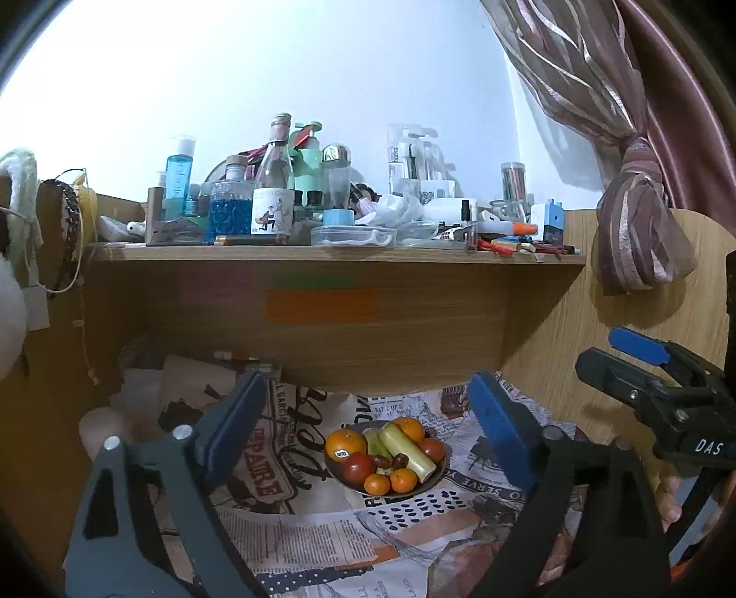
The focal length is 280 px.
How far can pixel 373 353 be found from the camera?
1.844ft

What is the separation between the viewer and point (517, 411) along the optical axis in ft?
0.28

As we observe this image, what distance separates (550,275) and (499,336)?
21.0 centimetres

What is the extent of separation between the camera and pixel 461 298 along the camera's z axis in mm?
586

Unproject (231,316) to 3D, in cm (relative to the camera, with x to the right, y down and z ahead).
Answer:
(-25.9, 3.8, 48.6)

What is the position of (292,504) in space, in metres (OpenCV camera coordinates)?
(-0.105, 0.287, 0.301)

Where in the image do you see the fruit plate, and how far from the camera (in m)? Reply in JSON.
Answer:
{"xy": [437, 476], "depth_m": 0.348}

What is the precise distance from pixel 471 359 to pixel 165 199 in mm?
673

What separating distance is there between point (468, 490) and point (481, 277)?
43.2cm

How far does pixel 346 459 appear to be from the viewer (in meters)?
0.35

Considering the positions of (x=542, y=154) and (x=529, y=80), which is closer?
(x=529, y=80)

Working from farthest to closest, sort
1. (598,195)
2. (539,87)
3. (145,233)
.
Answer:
(598,195), (539,87), (145,233)

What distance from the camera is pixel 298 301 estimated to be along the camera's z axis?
51.3 centimetres

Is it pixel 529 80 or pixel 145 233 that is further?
pixel 529 80

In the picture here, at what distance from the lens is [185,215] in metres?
0.35

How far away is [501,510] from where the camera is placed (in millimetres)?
270

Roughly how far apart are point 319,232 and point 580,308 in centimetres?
44.7

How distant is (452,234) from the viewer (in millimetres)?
323
